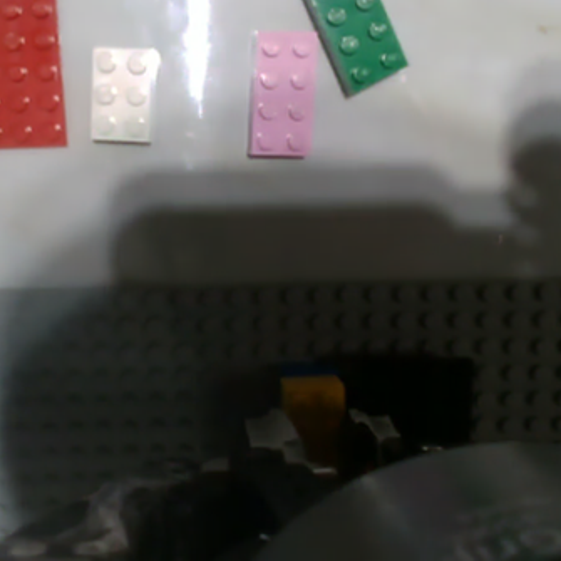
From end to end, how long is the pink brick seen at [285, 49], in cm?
3.2

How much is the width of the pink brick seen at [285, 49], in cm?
1.7

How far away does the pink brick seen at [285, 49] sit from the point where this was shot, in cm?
20.0

